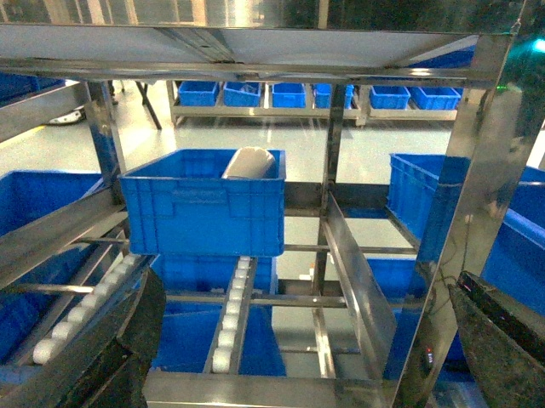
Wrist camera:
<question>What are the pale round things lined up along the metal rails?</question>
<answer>They look like small conveyor rollers.</answer>
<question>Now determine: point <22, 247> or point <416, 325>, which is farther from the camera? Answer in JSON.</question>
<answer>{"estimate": "point <22, 247>"}</answer>
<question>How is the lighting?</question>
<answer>Bright, with reflections on the metal</answer>
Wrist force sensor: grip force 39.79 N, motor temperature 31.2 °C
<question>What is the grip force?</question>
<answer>39.79 N</answer>
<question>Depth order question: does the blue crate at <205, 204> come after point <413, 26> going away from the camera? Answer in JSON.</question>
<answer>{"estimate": true}</answer>
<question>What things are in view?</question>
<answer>Blue crates, a metal frame, rollers, gripper fingers</answer>
